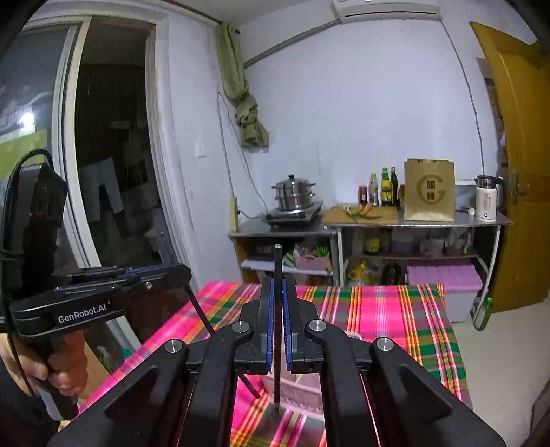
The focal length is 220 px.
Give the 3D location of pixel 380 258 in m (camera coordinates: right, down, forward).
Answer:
(0.737, 0.238, 1.372)

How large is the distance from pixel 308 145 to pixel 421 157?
0.840 m

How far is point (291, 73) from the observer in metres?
1.385

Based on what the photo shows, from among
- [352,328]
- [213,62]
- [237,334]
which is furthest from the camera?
[213,62]

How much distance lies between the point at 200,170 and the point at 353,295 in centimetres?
111.6

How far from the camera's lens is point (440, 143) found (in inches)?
42.65

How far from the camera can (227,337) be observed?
0.070 metres

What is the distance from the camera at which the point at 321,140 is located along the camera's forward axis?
4.856ft

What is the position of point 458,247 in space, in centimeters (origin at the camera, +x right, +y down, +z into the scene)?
(125.6, 15.6, 107.3)

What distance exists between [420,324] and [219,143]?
1.466 metres

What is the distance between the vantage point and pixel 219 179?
1395 millimetres

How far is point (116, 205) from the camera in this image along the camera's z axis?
6.993ft

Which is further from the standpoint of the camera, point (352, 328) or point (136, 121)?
point (136, 121)

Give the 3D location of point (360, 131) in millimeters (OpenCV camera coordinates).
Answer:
(594, -648, 1335)

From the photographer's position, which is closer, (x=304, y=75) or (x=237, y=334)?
(x=237, y=334)

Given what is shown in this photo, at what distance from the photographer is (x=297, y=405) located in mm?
266

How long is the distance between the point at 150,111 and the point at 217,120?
0.488m

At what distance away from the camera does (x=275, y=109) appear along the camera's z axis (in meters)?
1.550

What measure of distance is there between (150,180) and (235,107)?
6.258 ft

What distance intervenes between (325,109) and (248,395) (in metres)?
1.634

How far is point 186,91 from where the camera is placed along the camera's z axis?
1.101 metres

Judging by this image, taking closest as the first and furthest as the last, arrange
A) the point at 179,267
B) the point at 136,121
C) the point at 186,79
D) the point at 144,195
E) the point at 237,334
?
the point at 237,334, the point at 179,267, the point at 186,79, the point at 136,121, the point at 144,195

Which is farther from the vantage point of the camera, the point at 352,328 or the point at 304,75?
the point at 304,75
